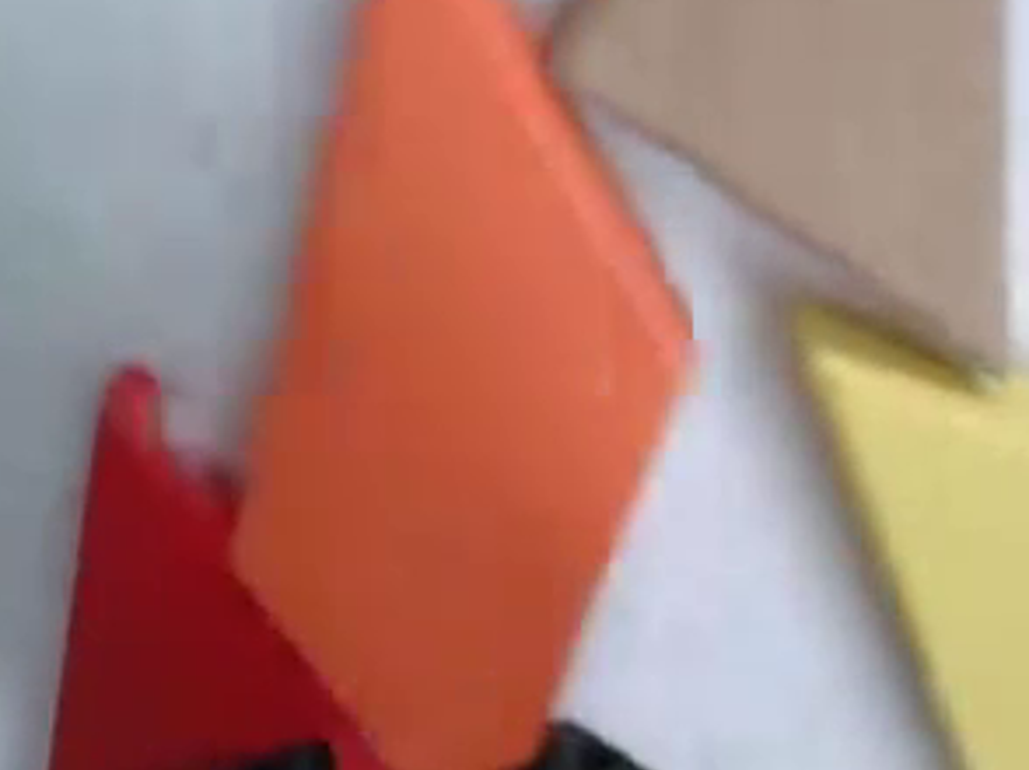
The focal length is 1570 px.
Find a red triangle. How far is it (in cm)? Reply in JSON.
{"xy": [197, 740], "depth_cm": 12.5}
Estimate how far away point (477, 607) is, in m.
0.116
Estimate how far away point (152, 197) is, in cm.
9.7
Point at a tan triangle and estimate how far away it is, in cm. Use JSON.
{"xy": [841, 19], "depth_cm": 8.5}
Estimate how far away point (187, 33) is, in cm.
9.0
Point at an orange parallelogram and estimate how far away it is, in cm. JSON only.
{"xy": [460, 425], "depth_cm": 10.6}
